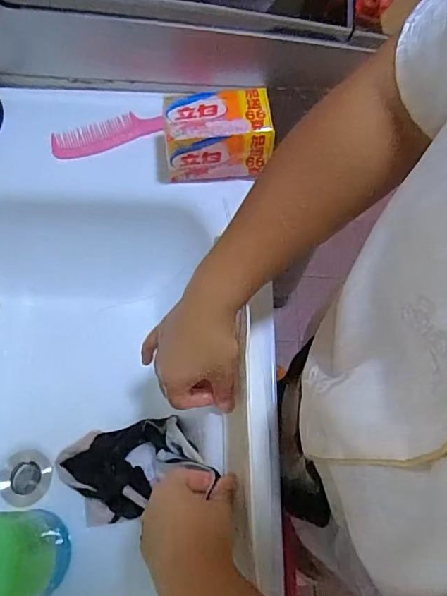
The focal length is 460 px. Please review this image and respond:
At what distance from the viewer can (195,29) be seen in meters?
0.490

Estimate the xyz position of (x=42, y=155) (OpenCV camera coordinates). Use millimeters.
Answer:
(-218, -174, 520)

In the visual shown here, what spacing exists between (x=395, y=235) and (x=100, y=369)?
0.445 m

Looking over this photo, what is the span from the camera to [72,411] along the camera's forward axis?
1.902ft

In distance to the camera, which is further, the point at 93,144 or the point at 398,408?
the point at 93,144

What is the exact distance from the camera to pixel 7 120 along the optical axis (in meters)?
0.536

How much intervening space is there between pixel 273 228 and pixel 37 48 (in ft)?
1.302

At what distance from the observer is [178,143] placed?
0.460 m

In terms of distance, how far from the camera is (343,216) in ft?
1.077

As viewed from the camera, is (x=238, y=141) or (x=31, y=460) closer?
(x=238, y=141)

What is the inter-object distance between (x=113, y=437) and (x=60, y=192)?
11.46 inches

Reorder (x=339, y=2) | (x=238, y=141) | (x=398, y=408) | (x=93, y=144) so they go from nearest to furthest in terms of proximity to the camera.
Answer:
(x=398, y=408) → (x=238, y=141) → (x=93, y=144) → (x=339, y=2)

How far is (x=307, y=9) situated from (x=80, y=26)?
476mm

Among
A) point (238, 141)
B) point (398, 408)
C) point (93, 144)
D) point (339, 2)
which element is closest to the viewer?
point (398, 408)

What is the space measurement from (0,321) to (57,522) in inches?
9.25

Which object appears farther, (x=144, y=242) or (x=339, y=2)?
(x=339, y=2)

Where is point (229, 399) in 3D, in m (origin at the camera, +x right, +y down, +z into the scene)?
(0.003, 0.085, 0.414)

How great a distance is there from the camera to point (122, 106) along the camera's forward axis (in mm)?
571

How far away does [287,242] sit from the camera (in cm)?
33.3

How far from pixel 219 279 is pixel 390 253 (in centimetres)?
12.8

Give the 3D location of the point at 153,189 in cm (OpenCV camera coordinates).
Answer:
(-8.7, -13.4, 53.0)

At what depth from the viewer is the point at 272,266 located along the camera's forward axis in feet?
1.122

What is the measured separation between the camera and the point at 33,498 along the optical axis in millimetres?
532
